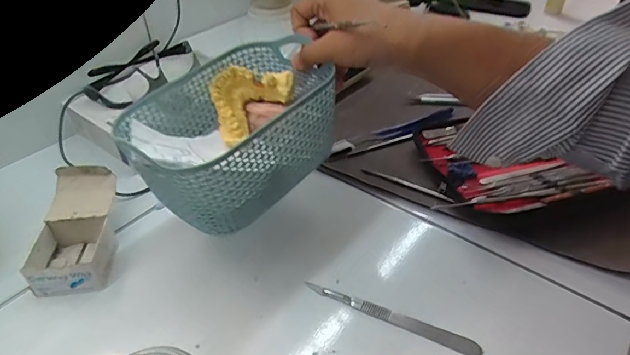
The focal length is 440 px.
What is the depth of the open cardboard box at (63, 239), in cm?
38.3
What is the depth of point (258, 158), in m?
0.327
